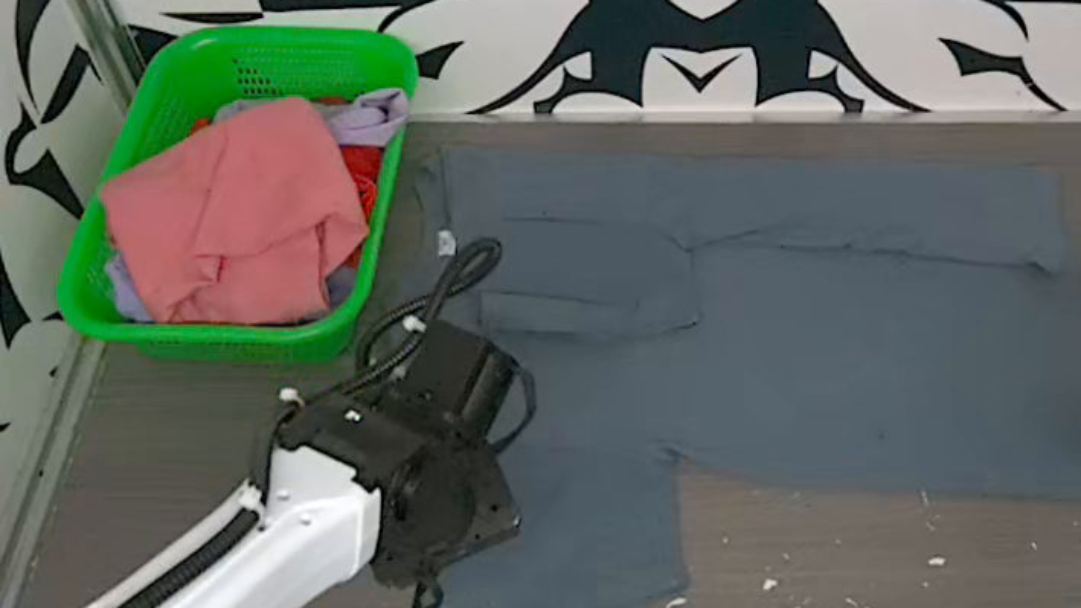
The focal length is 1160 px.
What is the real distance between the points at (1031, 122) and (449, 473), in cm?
84.7
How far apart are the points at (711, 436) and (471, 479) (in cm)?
26.5
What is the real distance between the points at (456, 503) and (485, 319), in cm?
35.2
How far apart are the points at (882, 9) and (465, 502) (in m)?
0.692
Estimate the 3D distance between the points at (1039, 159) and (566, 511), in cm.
65.2
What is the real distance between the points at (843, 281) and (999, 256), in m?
0.151
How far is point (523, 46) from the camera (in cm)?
121.3
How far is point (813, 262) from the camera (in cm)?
110.1
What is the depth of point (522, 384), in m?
0.722
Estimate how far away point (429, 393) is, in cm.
68.0
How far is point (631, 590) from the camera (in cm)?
91.4
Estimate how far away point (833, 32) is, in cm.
120.2
